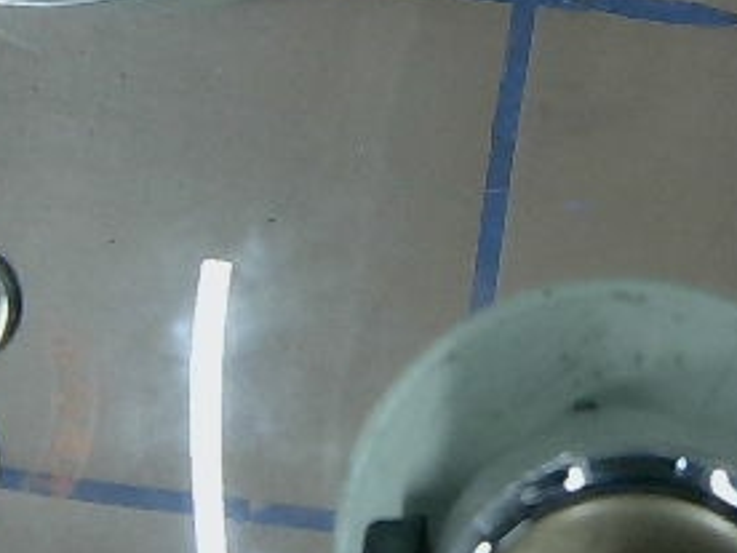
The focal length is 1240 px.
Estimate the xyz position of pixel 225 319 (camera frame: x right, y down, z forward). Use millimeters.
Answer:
(-58, 17, 529)

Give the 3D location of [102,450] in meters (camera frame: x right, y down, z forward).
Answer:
(-0.102, 0.067, 0.513)

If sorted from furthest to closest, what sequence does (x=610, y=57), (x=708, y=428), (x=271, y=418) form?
(x=271, y=418) → (x=610, y=57) → (x=708, y=428)

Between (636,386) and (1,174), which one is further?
(1,174)

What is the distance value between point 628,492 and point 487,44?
1.291ft

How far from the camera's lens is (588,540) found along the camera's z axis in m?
0.128

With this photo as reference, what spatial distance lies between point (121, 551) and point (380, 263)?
0.151 meters

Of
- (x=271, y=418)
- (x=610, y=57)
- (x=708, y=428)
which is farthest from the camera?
(x=271, y=418)

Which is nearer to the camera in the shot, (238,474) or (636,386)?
(636,386)

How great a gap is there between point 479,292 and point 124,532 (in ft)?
0.554

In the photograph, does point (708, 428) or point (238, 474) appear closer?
point (708, 428)

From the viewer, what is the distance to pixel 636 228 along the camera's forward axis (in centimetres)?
51.4

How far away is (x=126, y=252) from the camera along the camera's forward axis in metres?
0.525

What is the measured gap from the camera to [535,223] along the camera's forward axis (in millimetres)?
518

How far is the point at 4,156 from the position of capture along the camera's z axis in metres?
0.521

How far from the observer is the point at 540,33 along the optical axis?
0.499m

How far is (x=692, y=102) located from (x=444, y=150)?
105mm

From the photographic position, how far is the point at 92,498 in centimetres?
51.4

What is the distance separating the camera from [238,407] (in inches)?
20.69

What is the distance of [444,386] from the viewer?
153mm

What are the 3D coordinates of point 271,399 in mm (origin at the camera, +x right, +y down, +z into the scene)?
(-39, 50, 531)

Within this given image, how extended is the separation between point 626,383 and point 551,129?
1.223 ft

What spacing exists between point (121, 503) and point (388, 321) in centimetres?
12.6
